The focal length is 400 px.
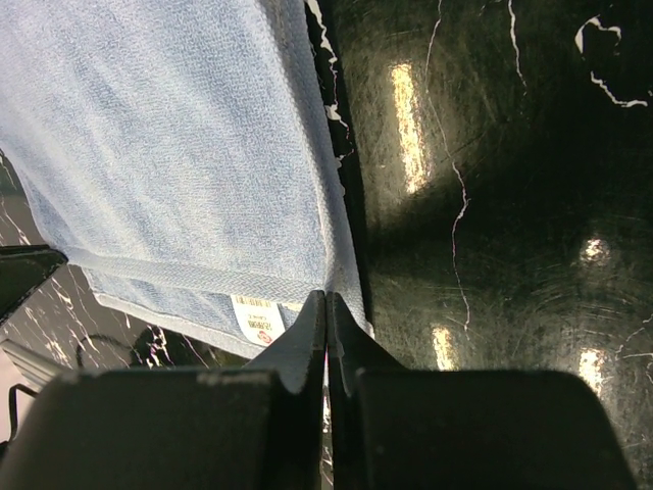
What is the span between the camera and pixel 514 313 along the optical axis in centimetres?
13.3

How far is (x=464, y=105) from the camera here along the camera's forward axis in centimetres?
10.9

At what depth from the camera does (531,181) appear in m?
0.109

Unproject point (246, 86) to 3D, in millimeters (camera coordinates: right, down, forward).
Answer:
(-28, -54, 131)

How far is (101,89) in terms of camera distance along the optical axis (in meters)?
0.173

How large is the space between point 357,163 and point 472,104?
4.2 centimetres

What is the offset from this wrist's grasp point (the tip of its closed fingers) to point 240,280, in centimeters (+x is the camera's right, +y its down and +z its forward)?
(-4.2, -0.5, 4.4)

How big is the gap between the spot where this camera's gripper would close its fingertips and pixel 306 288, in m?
0.024

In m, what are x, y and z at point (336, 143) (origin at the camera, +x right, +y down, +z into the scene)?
(0.002, -0.036, 0.136)

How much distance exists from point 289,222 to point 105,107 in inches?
4.04

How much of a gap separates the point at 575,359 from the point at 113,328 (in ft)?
1.139

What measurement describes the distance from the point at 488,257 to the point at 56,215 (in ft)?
0.895

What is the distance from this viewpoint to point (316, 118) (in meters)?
0.130

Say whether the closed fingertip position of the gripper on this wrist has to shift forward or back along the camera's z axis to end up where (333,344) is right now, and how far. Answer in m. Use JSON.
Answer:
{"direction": "back", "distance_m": 0.053}

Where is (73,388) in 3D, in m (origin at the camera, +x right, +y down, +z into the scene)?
(-0.021, 0.012, 0.033)

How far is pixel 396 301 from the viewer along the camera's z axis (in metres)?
0.157

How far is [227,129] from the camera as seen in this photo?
148mm

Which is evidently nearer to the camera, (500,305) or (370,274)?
(500,305)

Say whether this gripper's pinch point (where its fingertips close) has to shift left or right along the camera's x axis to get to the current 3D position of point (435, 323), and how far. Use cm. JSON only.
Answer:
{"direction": "right", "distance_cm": 4.2}

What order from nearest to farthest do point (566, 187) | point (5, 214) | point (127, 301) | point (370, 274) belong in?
point (566, 187) → point (370, 274) → point (127, 301) → point (5, 214)

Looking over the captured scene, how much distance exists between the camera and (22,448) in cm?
3.0

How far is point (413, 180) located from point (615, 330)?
75 millimetres

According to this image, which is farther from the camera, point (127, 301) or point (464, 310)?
point (127, 301)

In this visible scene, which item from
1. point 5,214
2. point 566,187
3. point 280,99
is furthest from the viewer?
point 5,214

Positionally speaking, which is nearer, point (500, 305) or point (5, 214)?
point (500, 305)

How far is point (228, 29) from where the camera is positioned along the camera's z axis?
122mm

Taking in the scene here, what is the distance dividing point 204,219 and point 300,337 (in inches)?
4.15
